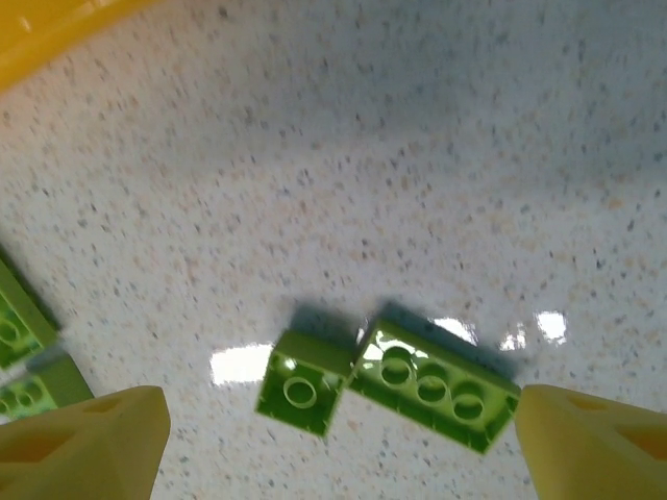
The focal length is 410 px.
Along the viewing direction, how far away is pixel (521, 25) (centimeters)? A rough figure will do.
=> 13 centimeters.
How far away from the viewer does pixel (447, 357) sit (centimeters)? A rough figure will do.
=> 16 centimeters.
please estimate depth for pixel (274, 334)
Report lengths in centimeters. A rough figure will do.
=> 18 centimeters.
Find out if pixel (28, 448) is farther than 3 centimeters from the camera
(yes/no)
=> Yes.
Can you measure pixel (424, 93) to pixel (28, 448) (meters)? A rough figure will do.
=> 0.14 meters.
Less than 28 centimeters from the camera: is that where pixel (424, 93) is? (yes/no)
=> Yes.
